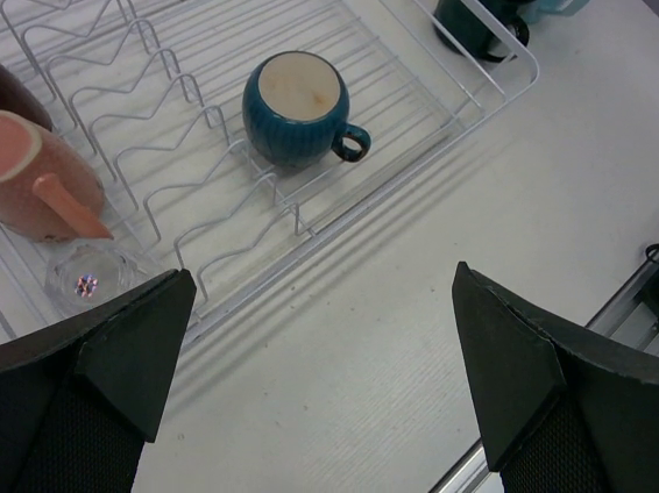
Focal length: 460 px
**With x increasing to the right across the image, is the x-coordinate of the dark teal mug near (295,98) less than that of the brown cup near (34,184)?**
no

**To slide the brown cup away from the dark teal mug, which way do I push it, left or right, from the camera's view?**
left

